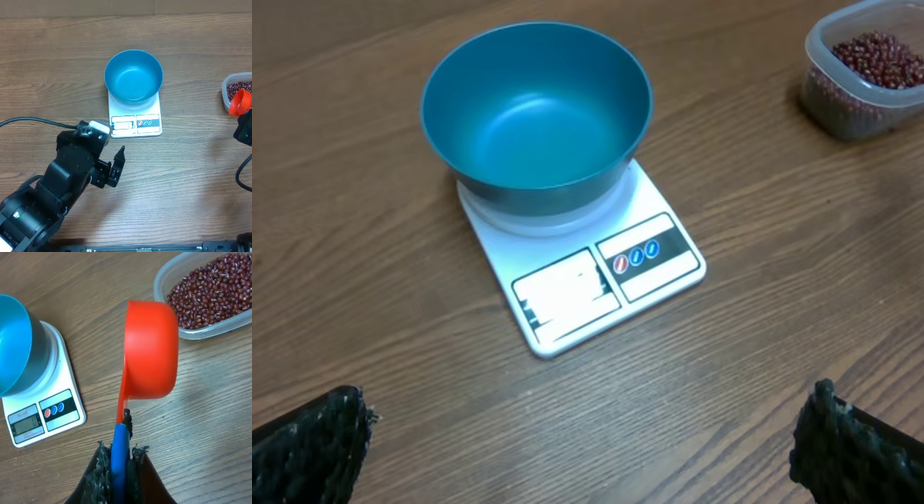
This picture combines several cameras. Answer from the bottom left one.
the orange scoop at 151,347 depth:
11.4 centimetres
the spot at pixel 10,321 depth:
40.6 centimetres
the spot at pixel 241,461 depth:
30.2 centimetres
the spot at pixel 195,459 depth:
32.1 centimetres
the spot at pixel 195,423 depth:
32.9 centimetres
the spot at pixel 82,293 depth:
43.4 centimetres
